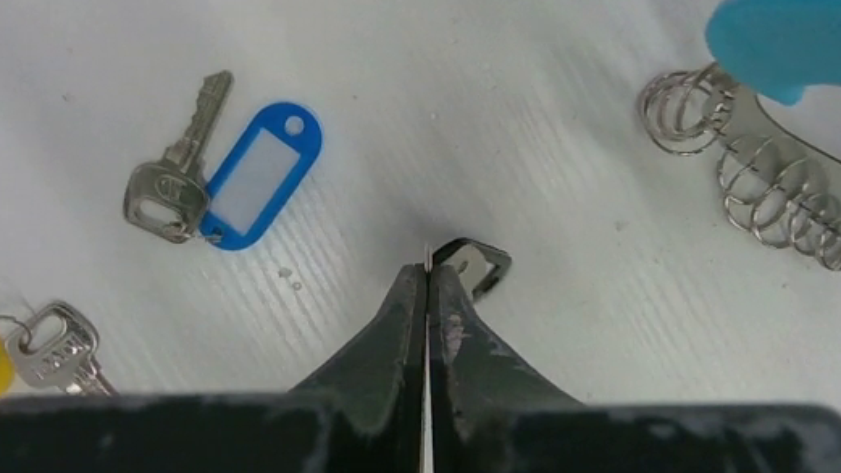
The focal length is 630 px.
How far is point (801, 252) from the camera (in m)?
0.199
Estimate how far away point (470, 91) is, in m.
0.190
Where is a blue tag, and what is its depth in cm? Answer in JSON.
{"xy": [268, 162], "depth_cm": 18.6}
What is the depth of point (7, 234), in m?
0.185
